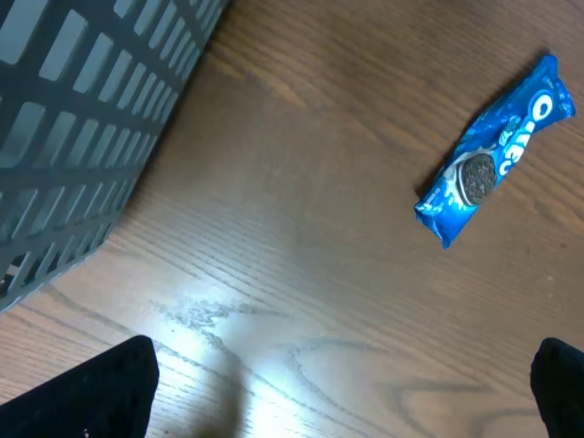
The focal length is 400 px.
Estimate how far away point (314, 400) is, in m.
0.386
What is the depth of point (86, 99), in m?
0.172
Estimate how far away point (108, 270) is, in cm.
35.2
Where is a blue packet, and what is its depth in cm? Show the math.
Pixel: (535, 105)
Edge pixels: (424, 223), (560, 80)
Apparent span = sqrt((560 - 424)^2 + (223 - 80)^2) = 197 px
True span: about 17.6 cm
Distance from the camera = focal length * true span / apparent span = 400 * 17.6 / 197 = 35.7 cm
